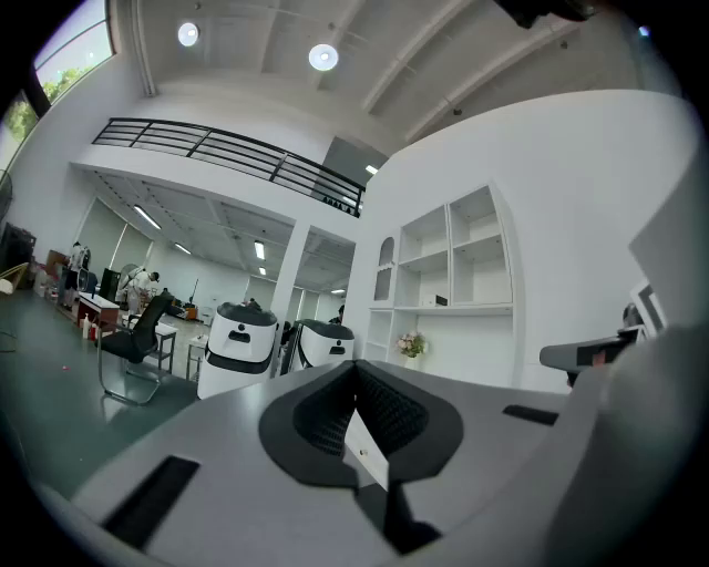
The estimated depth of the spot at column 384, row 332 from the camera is 4.4 feet.
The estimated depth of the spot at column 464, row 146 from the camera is 3.4 feet.
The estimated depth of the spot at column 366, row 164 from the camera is 11.3 feet.
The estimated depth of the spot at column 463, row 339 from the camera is 2.7 feet.
